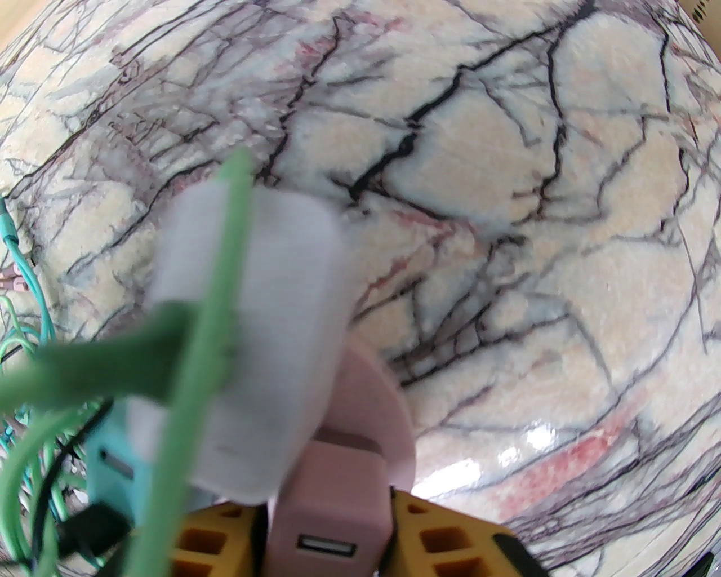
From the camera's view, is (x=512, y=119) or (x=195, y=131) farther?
(x=195, y=131)

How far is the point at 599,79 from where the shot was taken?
121mm

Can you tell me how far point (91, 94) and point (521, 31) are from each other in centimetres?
23.8

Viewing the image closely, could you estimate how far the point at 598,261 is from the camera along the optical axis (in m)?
0.124

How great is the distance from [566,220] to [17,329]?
29.2cm

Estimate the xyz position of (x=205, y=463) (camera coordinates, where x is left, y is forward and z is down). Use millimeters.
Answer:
(23, 63, 32)

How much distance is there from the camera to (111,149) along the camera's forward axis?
0.530 feet

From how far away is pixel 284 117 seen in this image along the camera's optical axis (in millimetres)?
146

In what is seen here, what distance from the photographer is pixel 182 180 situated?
15.4cm

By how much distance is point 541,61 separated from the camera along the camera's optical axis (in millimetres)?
127

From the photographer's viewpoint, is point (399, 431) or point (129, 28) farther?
point (129, 28)

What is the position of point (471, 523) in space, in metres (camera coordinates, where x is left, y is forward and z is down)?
(-0.031, 0.063, 0.049)

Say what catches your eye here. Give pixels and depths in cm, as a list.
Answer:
- pink plug (333, 506): 6.8 cm

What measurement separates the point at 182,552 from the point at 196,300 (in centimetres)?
4.9

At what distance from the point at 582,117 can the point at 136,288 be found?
0.717 ft

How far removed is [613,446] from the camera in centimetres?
12.0

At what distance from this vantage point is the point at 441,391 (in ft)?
0.444

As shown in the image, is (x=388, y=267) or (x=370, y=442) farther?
(x=388, y=267)
